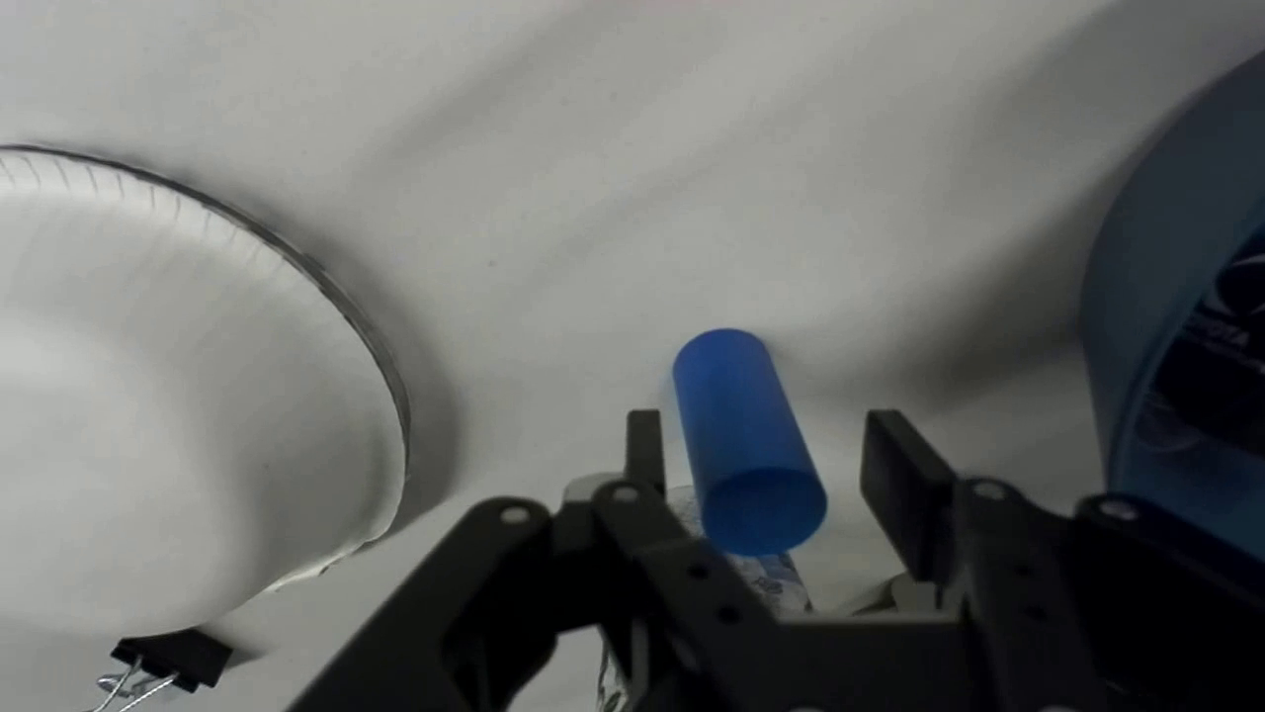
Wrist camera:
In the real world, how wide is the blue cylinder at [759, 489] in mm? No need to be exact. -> It's about 27 millimetres across.
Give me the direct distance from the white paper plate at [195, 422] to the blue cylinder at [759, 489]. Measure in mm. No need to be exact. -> Roughly 129 millimetres in a straight line.
